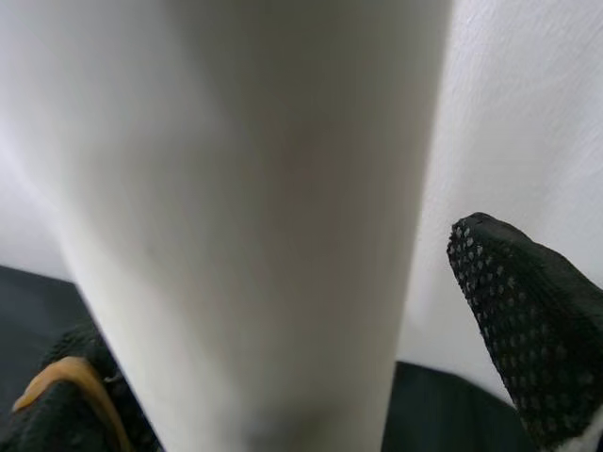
**Question:** distance camera the point at 335,75
[inches] Roughly is fine.
**Answer:** Its depth is about 4 inches.

**Question:** Estimate how far from the lens the point at 138,88 is. [inches] Roughly is fine.
**Answer:** Around 3 inches.

**Question:** Any idea how far the point at 515,356 is from the point at 63,370? [inches] Roughly is fine.
**Answer:** Estimated: 3 inches.

**Question:** For the log: distance between the point at 138,88 and the point at 94,374? [inches] Roughly is fine.
**Answer:** Best guess: 2 inches.

**Question:** I'd like the distance from the camera to the point at 515,356. [inches] Roughly is fine.
**Answer:** The point at 515,356 sits about 3 inches away.

